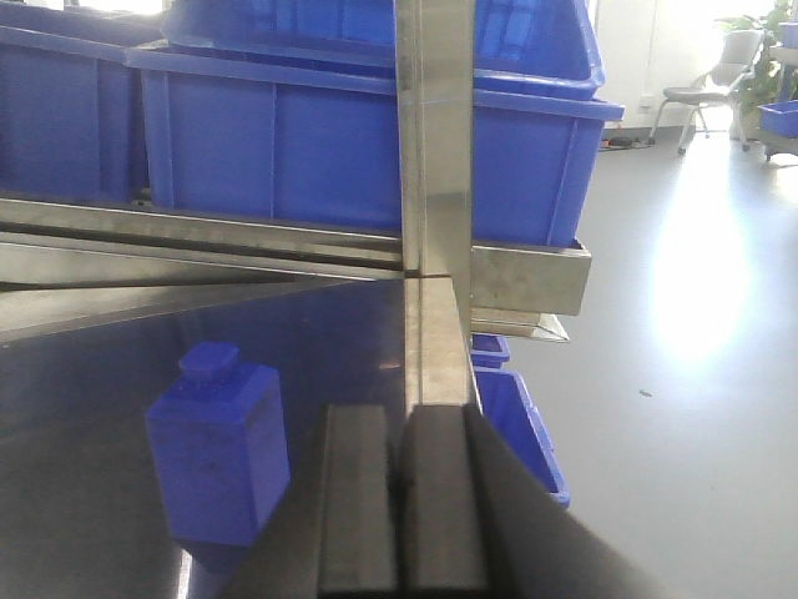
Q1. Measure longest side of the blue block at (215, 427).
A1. Maybe 0.086 metres.

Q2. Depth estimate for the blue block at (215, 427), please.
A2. Estimated at 0.232 metres.

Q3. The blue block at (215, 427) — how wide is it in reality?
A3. Approximately 0.052 metres.

